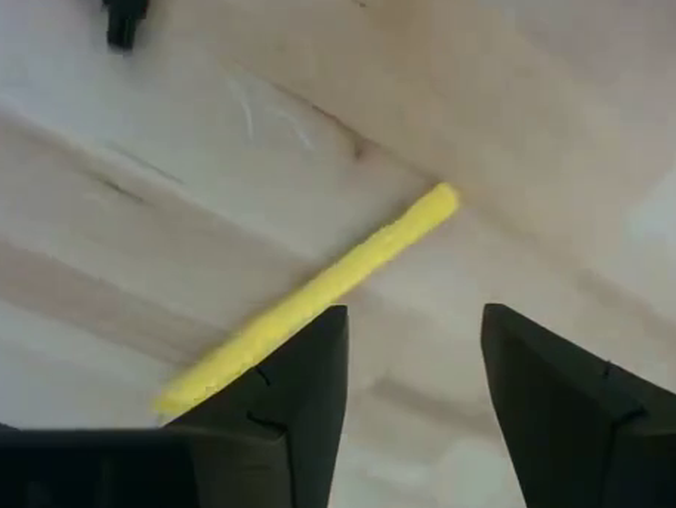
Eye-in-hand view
> Pixel x=675, y=390 is how far from the camera? Reply in plain English.
Depth: 18 centimetres.
> Camera-to-pixel x=401, y=450 range? Reply in plain English.
Estimated at 21 centimetres.
> dist pixel x=596, y=117 to pixel x=675, y=390? Reply in plain English.
~12 centimetres
> Estimate the distance from the camera to pixel x=225, y=396. Reply in plain English.
The depth is 7 centimetres.
